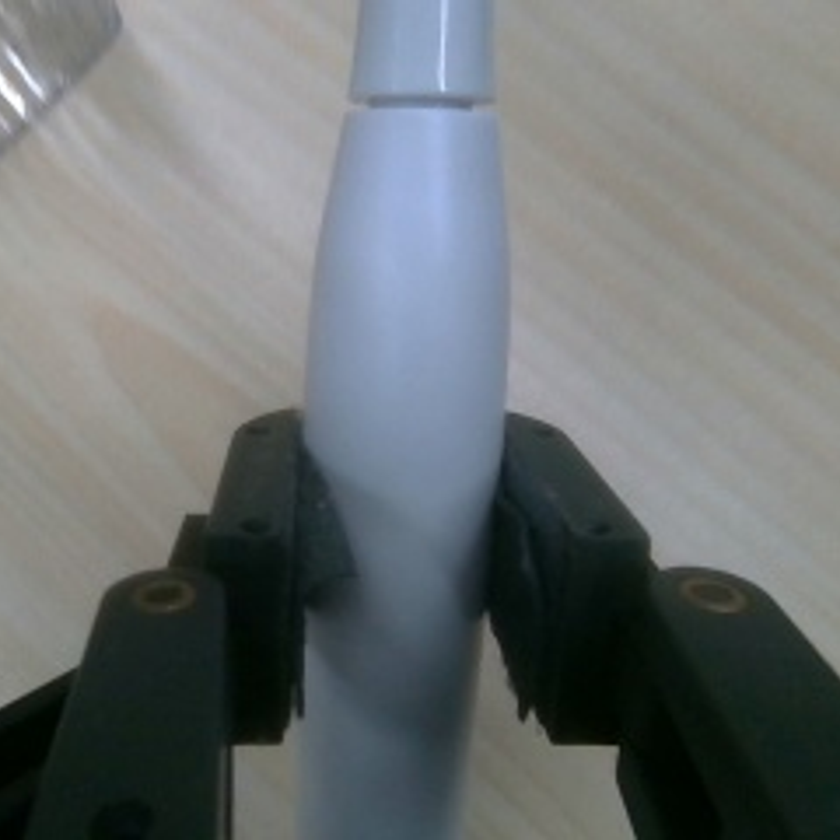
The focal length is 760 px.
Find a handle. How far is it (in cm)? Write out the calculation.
Pixel: (407, 299)
Edge pixels: (307, 415), (503, 425)
Apparent span = sqrt((503 - 307)^2 + (425 - 415)^2) = 196 px
Real span: about 2.3 cm
Depth = focal length * real span / apparent span = 760 * 2.3 / 196 = 8.9 cm
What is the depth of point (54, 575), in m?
0.164
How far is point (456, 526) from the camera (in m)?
0.088
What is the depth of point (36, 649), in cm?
16.3
